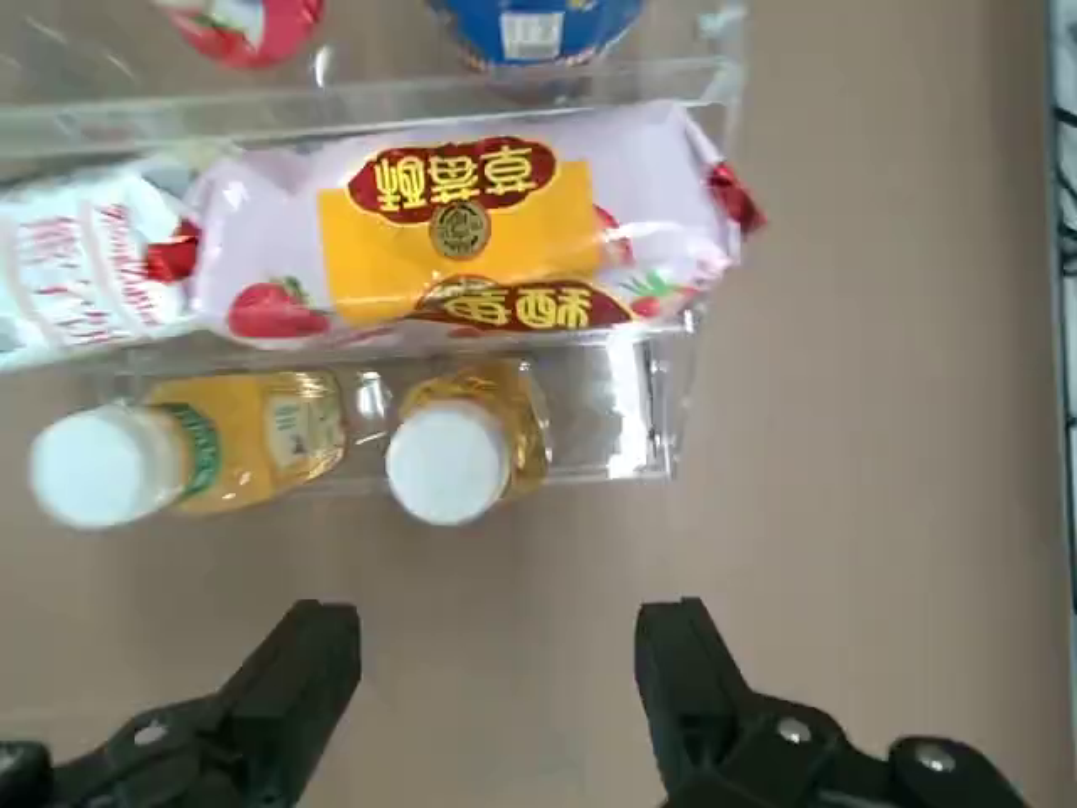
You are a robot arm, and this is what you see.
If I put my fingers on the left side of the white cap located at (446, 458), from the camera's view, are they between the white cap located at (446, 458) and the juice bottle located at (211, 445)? yes
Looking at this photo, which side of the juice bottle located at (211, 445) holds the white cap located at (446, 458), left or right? right
